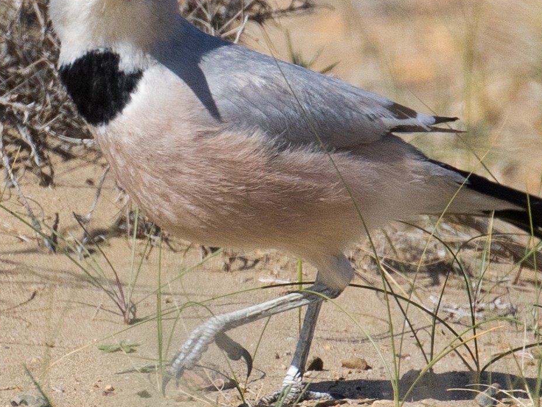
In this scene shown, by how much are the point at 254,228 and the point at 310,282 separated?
1004mm

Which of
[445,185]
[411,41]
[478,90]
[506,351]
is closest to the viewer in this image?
[506,351]

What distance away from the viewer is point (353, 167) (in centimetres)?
794

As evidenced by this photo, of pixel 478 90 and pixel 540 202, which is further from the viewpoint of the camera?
pixel 478 90

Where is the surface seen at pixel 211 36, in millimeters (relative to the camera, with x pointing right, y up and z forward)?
(-248, 692, 8114)

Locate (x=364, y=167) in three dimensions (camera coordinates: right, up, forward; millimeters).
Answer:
(384, 148, 8037)

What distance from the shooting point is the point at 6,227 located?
30.6 feet

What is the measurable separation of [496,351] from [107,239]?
2.14 meters

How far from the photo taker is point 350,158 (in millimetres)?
7978

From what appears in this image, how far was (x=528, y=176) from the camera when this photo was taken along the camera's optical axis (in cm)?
1324

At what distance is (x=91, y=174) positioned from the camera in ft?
33.9

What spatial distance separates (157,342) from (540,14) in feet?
29.3

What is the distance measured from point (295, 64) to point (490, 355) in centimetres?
155

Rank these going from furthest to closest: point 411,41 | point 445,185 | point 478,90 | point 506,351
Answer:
point 411,41 > point 478,90 > point 445,185 > point 506,351

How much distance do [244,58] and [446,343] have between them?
1.66 meters

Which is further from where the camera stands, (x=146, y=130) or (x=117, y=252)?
(x=117, y=252)

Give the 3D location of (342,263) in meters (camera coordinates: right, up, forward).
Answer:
(0.30, -0.25, 8.29)

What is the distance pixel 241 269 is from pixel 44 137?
1.24 metres

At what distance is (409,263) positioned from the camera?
10342mm

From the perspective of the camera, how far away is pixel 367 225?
8135 millimetres

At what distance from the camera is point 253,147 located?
733cm

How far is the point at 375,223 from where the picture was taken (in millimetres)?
8213

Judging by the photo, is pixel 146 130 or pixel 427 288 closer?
pixel 146 130
